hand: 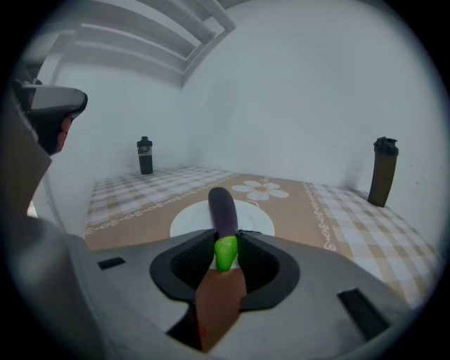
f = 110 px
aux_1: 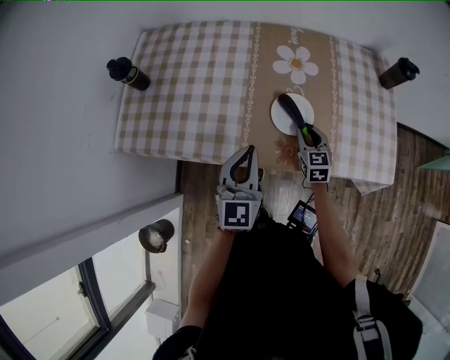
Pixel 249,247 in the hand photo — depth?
In camera coordinates, pixel 249,247 in the hand photo has a depth of 81 millimeters.
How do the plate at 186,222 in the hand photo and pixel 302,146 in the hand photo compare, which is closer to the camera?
Looking at the plate at 186,222 in the hand photo and pixel 302,146 in the hand photo, the camera sits closer to the plate at 186,222 in the hand photo.
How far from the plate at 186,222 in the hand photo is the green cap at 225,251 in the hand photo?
From the green cap at 225,251 in the hand photo to the plate at 186,222 in the hand photo it is 92 millimeters.
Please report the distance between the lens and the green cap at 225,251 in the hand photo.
The green cap at 225,251 in the hand photo has a depth from the camera of 96 millimeters.
